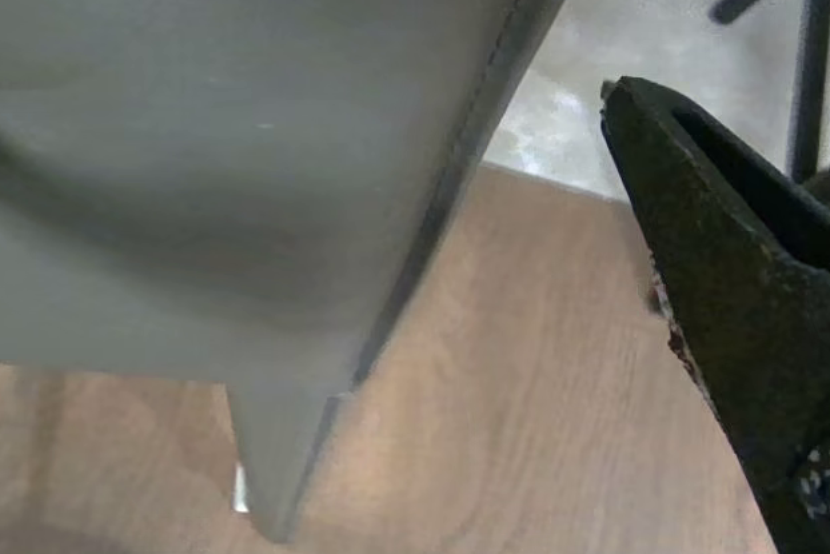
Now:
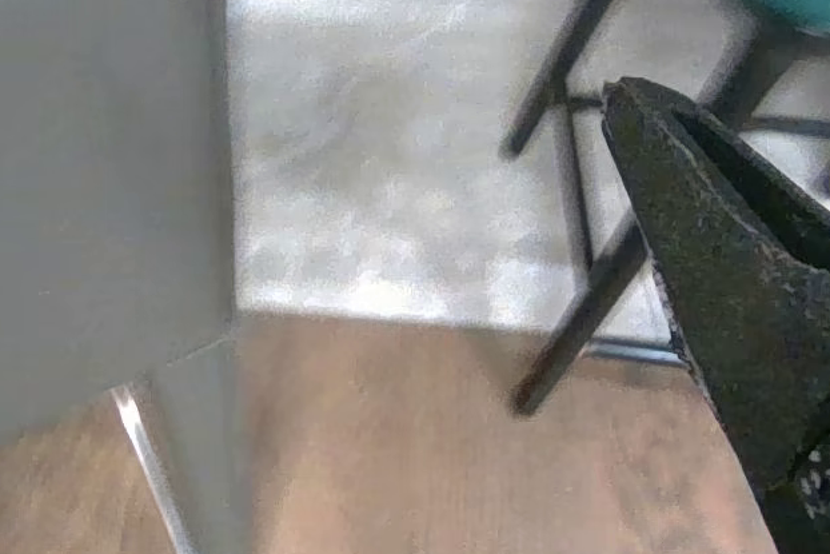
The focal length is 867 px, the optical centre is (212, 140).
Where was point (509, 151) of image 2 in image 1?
[720, 15]
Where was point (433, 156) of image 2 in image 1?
[628, 2]
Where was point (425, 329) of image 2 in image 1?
[571, 194]
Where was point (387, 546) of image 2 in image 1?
[474, 411]
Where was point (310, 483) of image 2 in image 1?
[405, 328]
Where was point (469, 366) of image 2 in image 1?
[612, 245]
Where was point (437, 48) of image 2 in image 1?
out of view
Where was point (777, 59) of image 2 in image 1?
out of view
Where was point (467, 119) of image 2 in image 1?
out of view
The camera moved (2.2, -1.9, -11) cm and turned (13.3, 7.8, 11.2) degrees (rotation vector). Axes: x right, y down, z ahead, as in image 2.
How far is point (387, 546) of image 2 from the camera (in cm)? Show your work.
Match in image 1: (474, 411)
Lens distortion: small
Corrected for the turn = (474, 411) rotated by (-13.3, -7.8, -11.2) degrees = (439, 586)
Parallax in x = 439 - 387 = 52 px
Pixels from centre = 439 - 212 = 227 px
Depth = (focal length * move right - pixels from centre * move ahead) / parallax = (867 * 2.2 - 227 * (-11)) / 52 = (1907.4 - (-2497)) / 52 = 4404.4 / 52 = 84.7 cm
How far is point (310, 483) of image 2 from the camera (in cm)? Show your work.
Match in image 1: (405, 328)
Lens distortion: small
Corrected for the turn = (405, 328) rotated by (-13.3, -7.8, -11.2) degrees = (349, 512)
Parallax in x = 349 - 310 = 39 px
Pixels from centre = 349 - 212 = 137 px
Depth = (focal length * move right - pixels from centre * move ahead) / parallax = (867 * 2.2 - 137 * (-11)) / 39 = (1907.4 - (-1507)) / 39 = 3414.4 / 39 = 87.5 cm
